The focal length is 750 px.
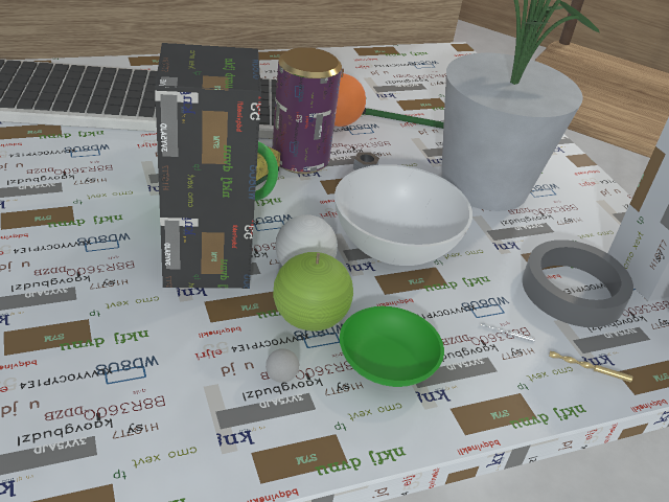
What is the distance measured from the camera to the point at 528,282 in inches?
27.70

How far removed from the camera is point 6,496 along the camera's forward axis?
48.8 cm

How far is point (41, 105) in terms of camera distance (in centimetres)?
83.9

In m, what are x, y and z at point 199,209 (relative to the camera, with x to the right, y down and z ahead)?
(-0.110, -0.034, 0.607)

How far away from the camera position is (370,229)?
751 millimetres

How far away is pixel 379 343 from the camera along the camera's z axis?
0.629 m

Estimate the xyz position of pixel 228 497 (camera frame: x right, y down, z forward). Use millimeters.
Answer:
(-72, 167, 506)

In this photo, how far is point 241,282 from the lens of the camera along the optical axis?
0.663 metres

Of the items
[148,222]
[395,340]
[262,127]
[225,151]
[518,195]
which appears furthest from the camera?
[262,127]

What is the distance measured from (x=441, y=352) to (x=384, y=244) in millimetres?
115

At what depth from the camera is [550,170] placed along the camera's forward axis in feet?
2.922

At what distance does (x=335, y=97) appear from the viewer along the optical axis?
30.69 inches

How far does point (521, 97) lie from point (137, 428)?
1.570 feet

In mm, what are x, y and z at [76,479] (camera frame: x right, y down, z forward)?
(-174, 154, 503)

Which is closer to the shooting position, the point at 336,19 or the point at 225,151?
the point at 225,151

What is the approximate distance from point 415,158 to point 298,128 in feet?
0.539

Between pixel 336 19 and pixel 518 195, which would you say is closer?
pixel 518 195

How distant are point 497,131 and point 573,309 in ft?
0.621

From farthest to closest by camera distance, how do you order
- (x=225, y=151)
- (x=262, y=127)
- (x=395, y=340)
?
1. (x=262, y=127)
2. (x=395, y=340)
3. (x=225, y=151)

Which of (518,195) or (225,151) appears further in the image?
(518,195)

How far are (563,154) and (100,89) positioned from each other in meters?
0.568

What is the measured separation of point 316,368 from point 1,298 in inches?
10.66

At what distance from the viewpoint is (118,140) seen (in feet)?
2.731
